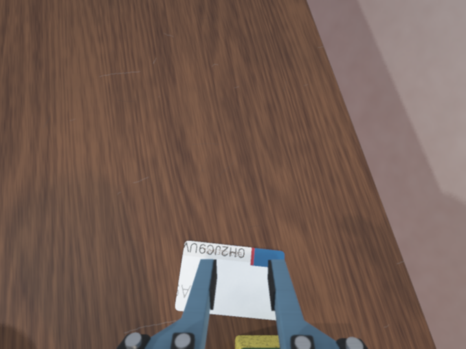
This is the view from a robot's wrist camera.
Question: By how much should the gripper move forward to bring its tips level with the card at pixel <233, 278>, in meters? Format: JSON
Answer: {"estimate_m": 0.078}

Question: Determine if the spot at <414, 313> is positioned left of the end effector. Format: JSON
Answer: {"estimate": false}

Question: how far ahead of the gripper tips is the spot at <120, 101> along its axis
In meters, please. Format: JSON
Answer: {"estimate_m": 0.168}

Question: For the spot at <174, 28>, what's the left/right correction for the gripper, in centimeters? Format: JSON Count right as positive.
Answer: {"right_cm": -7.5}

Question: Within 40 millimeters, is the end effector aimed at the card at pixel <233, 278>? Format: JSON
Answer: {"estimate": false}

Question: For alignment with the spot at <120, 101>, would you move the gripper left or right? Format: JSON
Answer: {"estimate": "left"}

